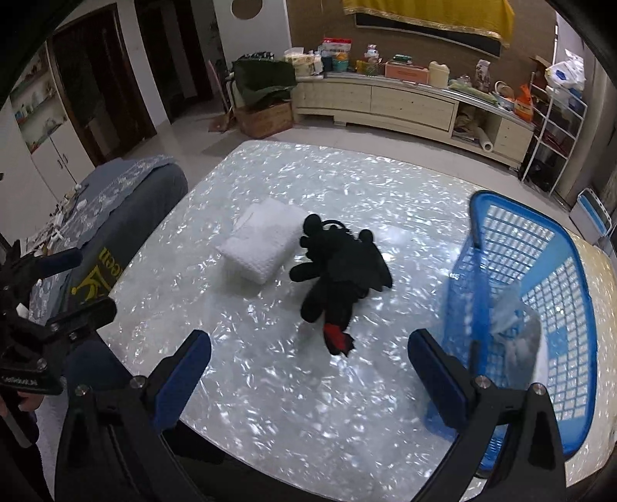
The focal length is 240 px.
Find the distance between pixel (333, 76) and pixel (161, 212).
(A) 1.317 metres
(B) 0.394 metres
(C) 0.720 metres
A
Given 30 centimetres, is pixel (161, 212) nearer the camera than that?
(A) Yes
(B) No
B
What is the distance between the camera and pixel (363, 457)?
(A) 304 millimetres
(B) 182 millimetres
B
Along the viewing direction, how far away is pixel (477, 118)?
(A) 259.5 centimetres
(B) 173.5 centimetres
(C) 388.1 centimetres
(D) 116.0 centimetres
D
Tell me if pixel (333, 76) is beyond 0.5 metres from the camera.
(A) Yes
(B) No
A
